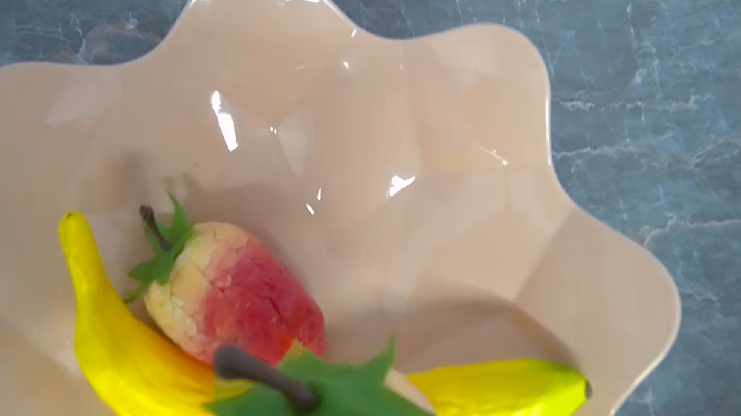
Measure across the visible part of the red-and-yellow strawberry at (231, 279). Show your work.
Actual size ≈ 4.6 cm
Edge pixels: (173, 340), (264, 246)
Size in the image = √((264 - 173)² + (340 - 246)²) = 131 px
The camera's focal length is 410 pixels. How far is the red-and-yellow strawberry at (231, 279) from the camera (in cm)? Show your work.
Depth = focal length × actual size / size in the image = 410 × 4.6 / 131 = 14.4 cm
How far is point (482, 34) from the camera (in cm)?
14.6
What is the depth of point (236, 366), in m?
0.068
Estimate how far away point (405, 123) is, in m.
0.165
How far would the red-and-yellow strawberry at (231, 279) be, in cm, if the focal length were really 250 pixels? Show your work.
Depth = focal length × actual size / size in the image = 250 × 4.6 / 131 = 8.8 cm
